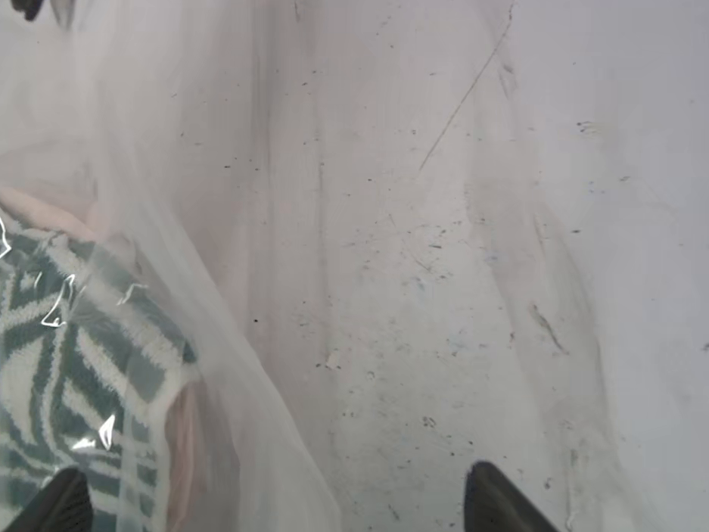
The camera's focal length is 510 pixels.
In this photo, of the spot at pixel (175,59) and the spot at pixel (656,302), the more distant one is the spot at pixel (175,59).
The distance from the camera to the spot at pixel (181,106) minus the distance to the spot at pixel (231,273) comes out to 4 centimetres.
From the viewpoint of this photo, the spot at pixel (353,330) is 24 centimetres away.
From where the picture was taken, the spot at pixel (413,78) is about 26 centimetres away.
The estimated depth of the spot at pixel (545,418) from the camera is 21 centimetres.
The straight-line distance between the spot at pixel (545,418) and the spot at pixel (175,59) is 28 centimetres.
